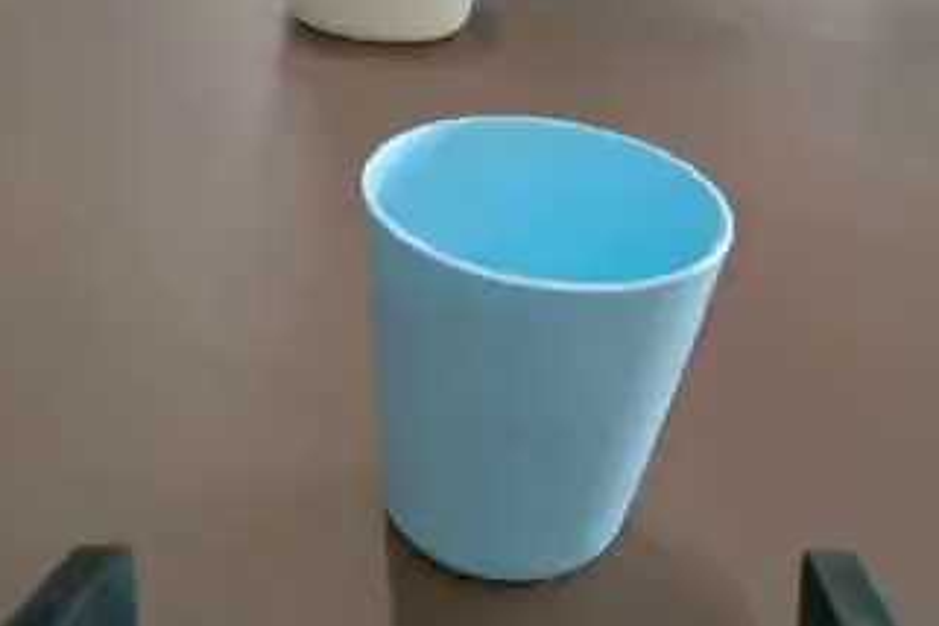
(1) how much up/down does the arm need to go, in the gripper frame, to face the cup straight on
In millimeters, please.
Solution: Nudge it 17 millimetres up.
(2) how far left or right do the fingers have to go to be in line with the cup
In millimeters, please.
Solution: Approximately 8 millimetres to the right.
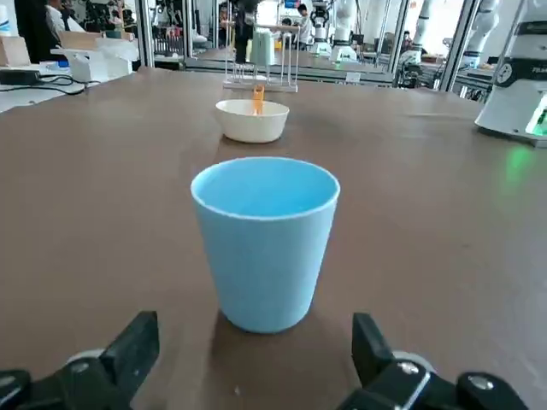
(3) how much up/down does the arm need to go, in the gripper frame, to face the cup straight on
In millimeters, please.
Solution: Nudge it 38 millimetres up.
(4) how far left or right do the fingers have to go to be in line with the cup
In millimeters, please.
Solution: Approximately 4 millimetres to the right.
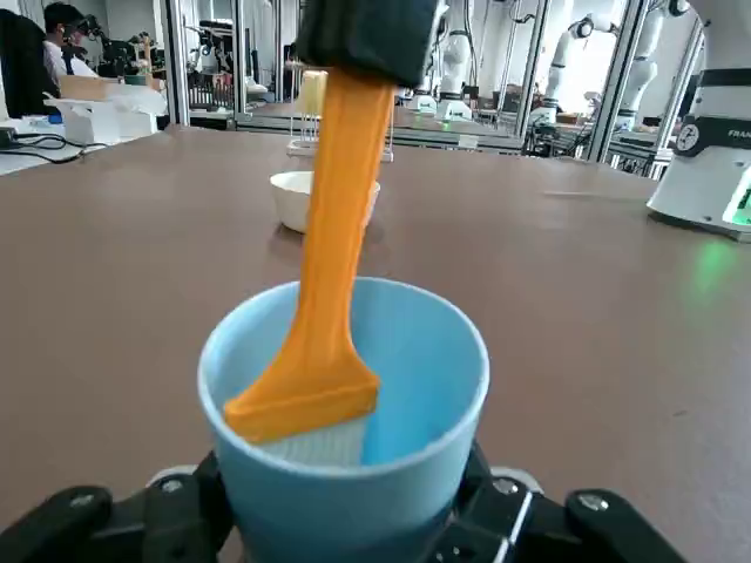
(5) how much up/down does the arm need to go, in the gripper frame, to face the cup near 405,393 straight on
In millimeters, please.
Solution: Nudge it 20 millimetres up.
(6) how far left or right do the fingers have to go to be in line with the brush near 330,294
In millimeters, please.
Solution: Approximately 1 millimetre to the left.
